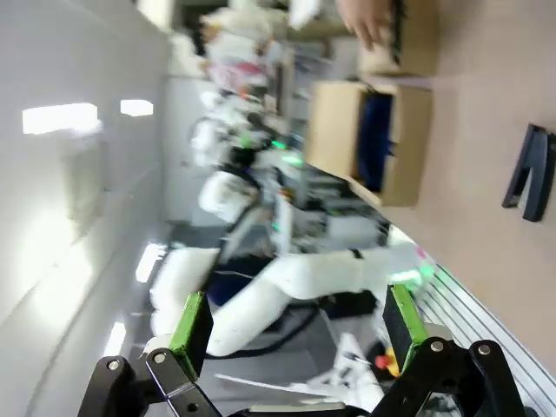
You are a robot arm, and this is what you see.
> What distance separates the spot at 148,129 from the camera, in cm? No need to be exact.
453
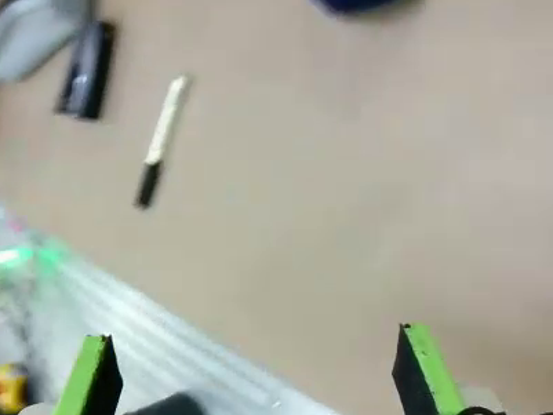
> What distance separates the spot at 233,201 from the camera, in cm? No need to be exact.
44
